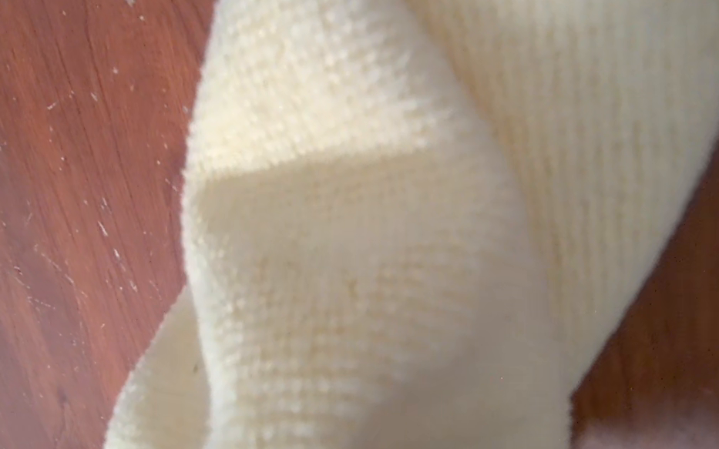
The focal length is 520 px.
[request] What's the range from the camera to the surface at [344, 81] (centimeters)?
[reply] About 7.6 centimeters
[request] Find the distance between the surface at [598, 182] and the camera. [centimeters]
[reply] About 8.6 centimeters
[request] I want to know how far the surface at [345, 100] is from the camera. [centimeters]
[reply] About 7.7 centimeters
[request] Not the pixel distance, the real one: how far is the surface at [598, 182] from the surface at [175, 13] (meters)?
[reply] About 0.096 meters
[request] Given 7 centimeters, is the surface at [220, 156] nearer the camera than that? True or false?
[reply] False
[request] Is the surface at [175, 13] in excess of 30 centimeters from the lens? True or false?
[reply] False
